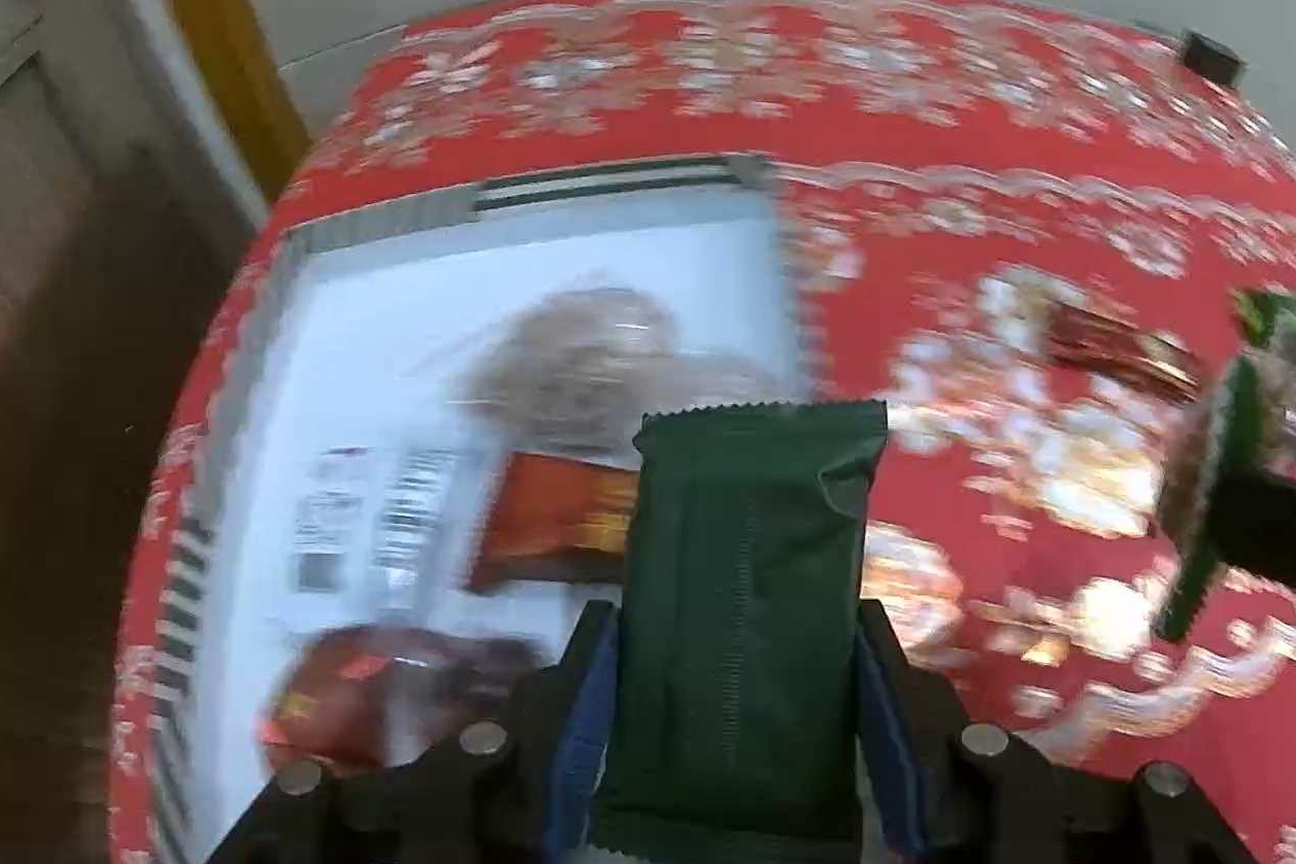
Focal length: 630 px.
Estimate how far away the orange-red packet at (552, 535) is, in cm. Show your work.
Actual size ≈ 3.5 cm
Opposite edges: (543, 579), (568, 458)
Size in pixels = √((568 − 543)² + (579 − 458)²) = 124 px
Depth = focal length × actual size / size in pixels = 630 × 3.5 / 124 = 17.8 cm
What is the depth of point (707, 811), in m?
0.10
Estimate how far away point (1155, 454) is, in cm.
21.7
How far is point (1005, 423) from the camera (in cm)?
22.3
